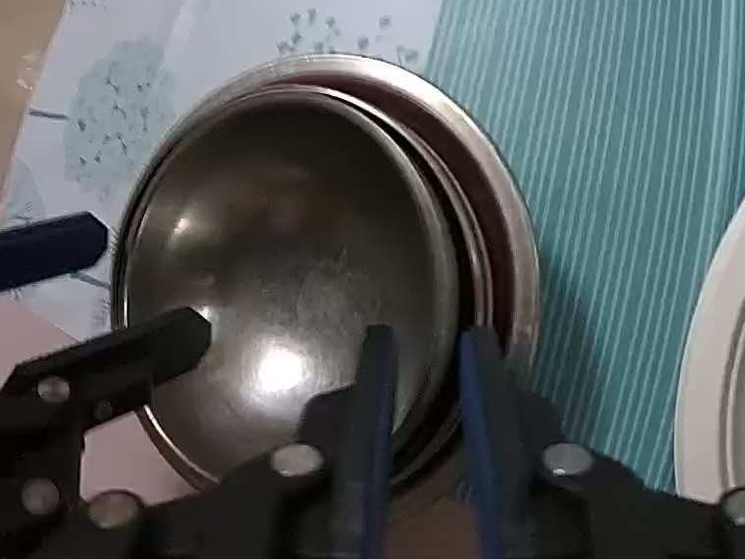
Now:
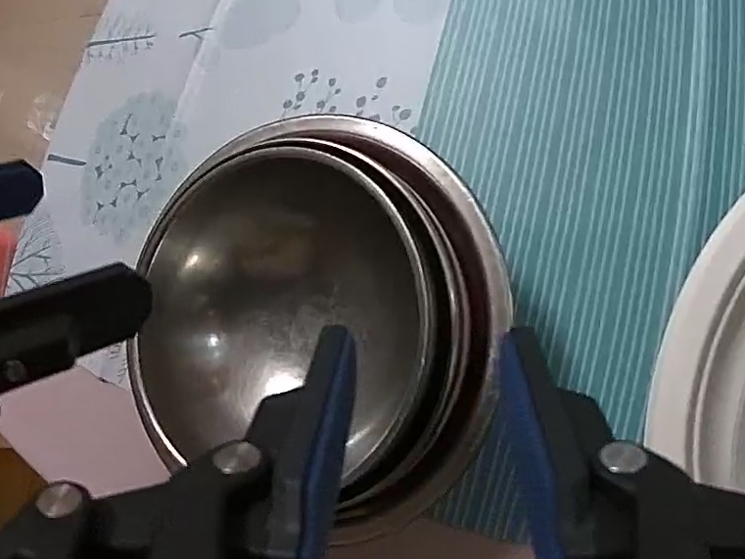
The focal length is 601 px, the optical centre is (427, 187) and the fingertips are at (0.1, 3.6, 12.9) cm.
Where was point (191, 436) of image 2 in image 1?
[187, 422]
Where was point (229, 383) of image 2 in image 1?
[225, 360]
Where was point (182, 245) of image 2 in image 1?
[173, 205]
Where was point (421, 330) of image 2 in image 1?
[439, 297]
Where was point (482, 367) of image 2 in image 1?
[506, 337]
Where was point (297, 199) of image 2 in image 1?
[298, 152]
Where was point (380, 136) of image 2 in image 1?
[388, 79]
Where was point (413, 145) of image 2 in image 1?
[425, 87]
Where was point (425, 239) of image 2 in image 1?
[441, 195]
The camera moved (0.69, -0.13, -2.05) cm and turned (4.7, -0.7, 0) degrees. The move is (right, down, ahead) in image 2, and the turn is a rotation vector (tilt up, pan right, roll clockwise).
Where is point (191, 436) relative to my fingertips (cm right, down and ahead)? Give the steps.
Same point in image 1: (187, 422)
Lens distortion: too large to triangulate
Estimated depth ≈ 17.1 cm
Right of the camera ≈ -7.6 cm
Down from the camera ≈ 8.0 cm
From the fingertips = (right, down, depth) - fingertips = (-7.6, 8.0, 17.1) - (0.1, 3.6, 12.9) = (-7.7, 4.4, 4.2) cm
Would the fingertips close on that exact spot? no
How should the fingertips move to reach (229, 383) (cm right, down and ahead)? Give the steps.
Same point in image 1: (225, 360)
Lens distortion: too large to triangulate
Estimated depth ≈ 18.0 cm
Right of the camera ≈ -6.4 cm
Down from the camera ≈ 6.3 cm
From the fingertips = (right, down, depth) - fingertips = (-6.4, 6.3, 18.0) - (0.1, 3.6, 12.9) = (-6.5, 2.7, 5.1) cm
Would the fingertips close on that exact spot? no
